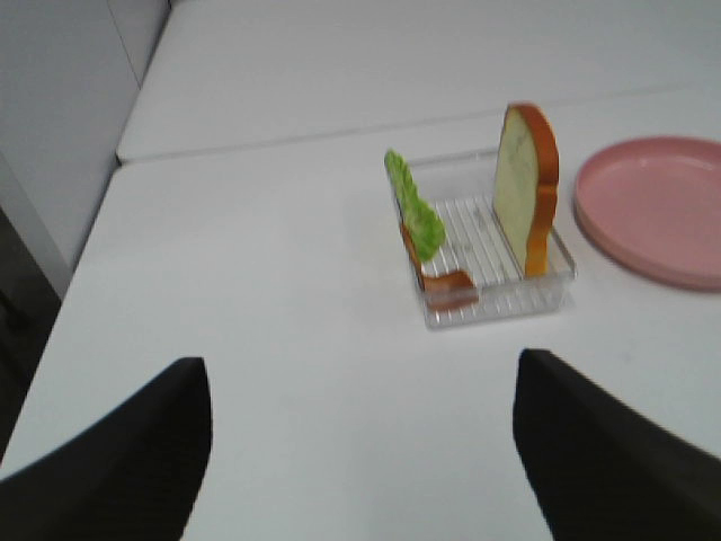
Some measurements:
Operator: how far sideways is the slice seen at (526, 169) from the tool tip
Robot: 151 mm to the right
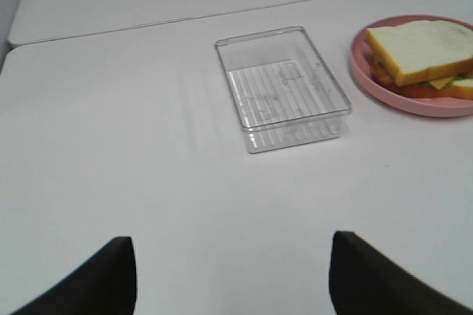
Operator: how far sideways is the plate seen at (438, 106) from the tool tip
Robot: 259 mm to the right
